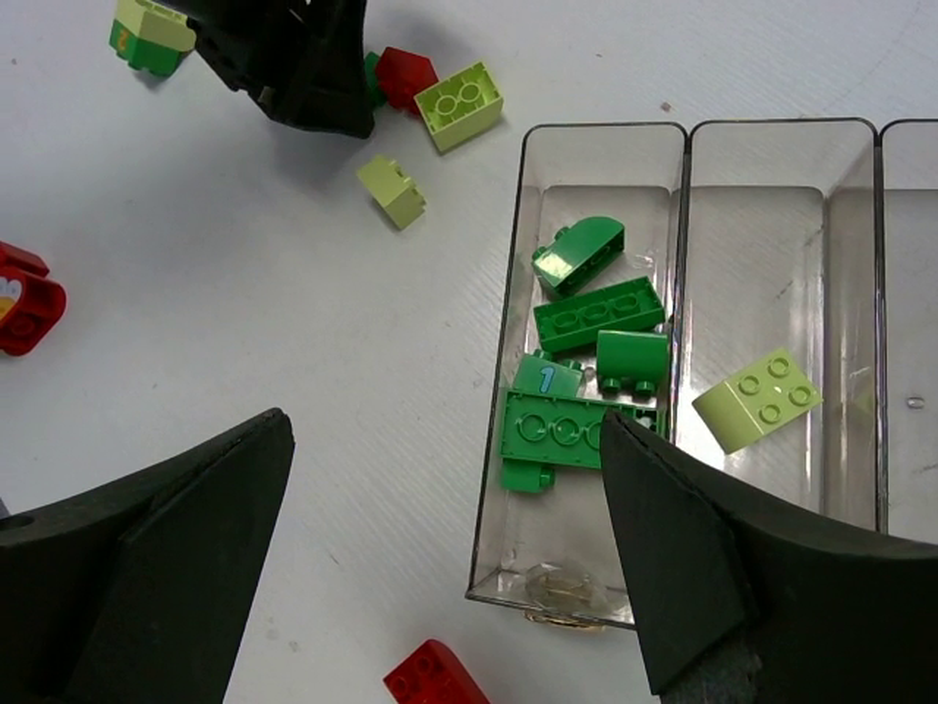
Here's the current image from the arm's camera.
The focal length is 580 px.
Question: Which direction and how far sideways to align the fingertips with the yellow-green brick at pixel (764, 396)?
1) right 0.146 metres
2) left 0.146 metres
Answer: 1

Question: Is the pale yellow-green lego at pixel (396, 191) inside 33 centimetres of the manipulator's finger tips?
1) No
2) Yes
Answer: 2

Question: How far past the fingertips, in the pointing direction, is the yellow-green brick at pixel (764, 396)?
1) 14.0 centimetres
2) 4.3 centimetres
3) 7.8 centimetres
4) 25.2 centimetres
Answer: 3

